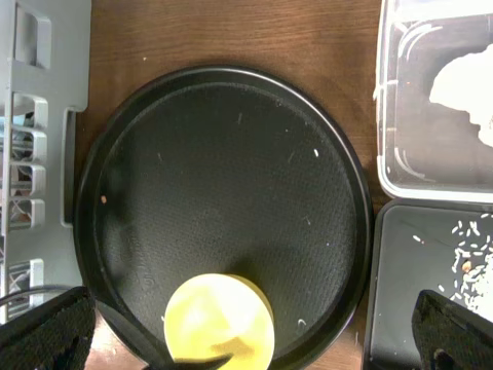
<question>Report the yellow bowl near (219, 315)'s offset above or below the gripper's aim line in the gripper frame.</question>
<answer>22.3 centimetres down</answer>
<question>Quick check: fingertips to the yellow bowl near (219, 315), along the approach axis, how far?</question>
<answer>21.2 centimetres</answer>
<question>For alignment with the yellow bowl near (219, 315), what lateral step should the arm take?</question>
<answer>3.9 centimetres left</answer>
